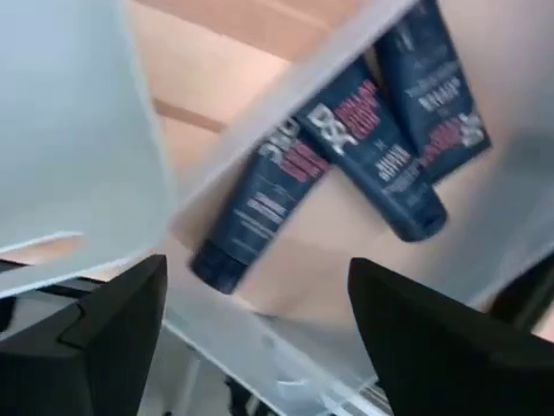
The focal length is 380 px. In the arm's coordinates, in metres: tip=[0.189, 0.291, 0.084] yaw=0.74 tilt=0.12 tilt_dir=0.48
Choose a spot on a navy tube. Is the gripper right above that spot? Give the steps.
Navy tube: at (285, 166)
Going straight down, the gripper lands at: (221, 172)
Offset right in the image: about 0.030 m
Offset up in the image: about 0.006 m
Image right, in the arm's axes = (cos(yaw), sin(yaw)) = (cos(0.74), sin(0.74)) = (0.738, 0.674)
Image up, in the arm's axes = (-sin(yaw), cos(yaw)) = (-0.674, 0.738)
Move = offset right * image right + offset up * image up = 0.030 * (0.738, 0.674) + 0.006 * (-0.674, 0.738) = (0.018, 0.025) m
New position = tip + move = (0.189, 0.291) + (0.018, 0.025) = (0.207, 0.316) m
Length of the move = sqrt(0.018^2 + 0.025^2) = 0.031 m
Lined up (within 0.02 m)? 0.031 >= 0.02, so no
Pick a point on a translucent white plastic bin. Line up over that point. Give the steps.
Translucent white plastic bin: at (519, 195)
Going straight down, the gripper lands at: (221, 172)
Offset right in the image: about 0.150 m
Offset up in the image: about -0.009 m
Image right, in the arm's axes = (cos(yaw), sin(yaw)) = (cos(0.74), sin(0.74)) = (0.738, 0.674)
Image up, in the arm's axes = (-sin(yaw), cos(yaw)) = (-0.674, 0.738)
Move = offset right * image right + offset up * image up = 0.150 * (0.738, 0.674) + (-0.009) * (-0.674, 0.738) = (0.117, 0.094) m
New position = tip + move = (0.189, 0.291) + (0.117, 0.094) = (0.306, 0.385) m
Length of the move = sqrt(0.117^2 + 0.094^2) = 0.150 m
Already lined up (within 0.02 m)? 0.150 >= 0.02, so no
